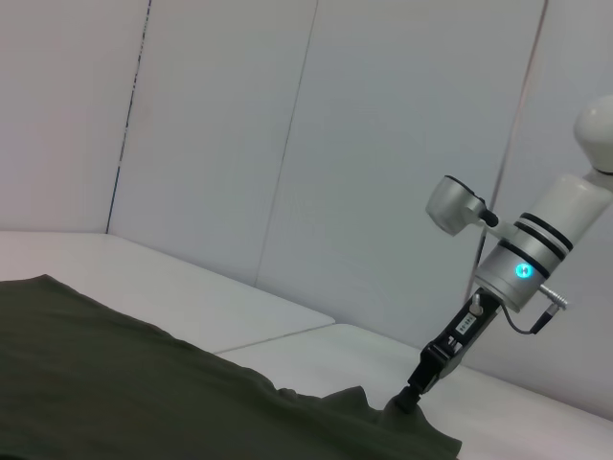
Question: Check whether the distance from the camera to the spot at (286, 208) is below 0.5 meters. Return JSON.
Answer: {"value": false}

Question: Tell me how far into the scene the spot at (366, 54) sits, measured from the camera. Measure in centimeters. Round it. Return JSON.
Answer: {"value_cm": 97}

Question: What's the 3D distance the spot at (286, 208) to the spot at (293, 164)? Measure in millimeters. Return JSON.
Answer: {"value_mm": 80}

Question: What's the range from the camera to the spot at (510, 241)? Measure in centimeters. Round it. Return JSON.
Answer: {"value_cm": 57}

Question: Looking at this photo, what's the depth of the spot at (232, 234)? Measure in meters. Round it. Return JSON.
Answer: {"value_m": 1.11}

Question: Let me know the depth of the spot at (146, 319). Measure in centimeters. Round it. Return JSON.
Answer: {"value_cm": 76}

